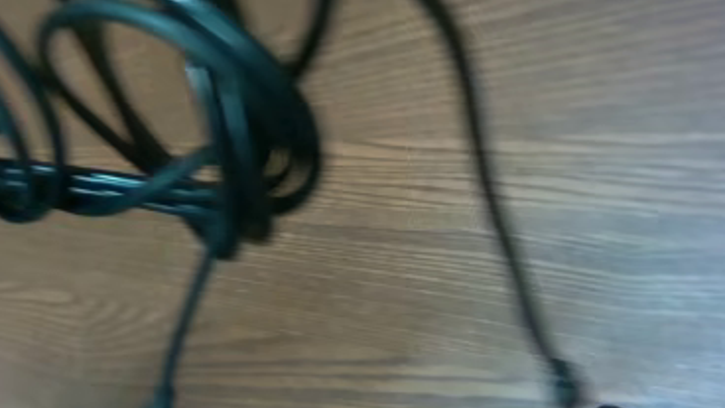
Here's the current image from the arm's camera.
the spot at (361,235) observed depth (inches)	19.8
the spot at (720,158) distance from lens (inches)	16.4
the spot at (363,18) distance to camera (inches)	22.4
the spot at (503,375) or the spot at (93,306) farther away	spot at (93,306)
camera-to-spot at (56,405) distance (inches)	23.2
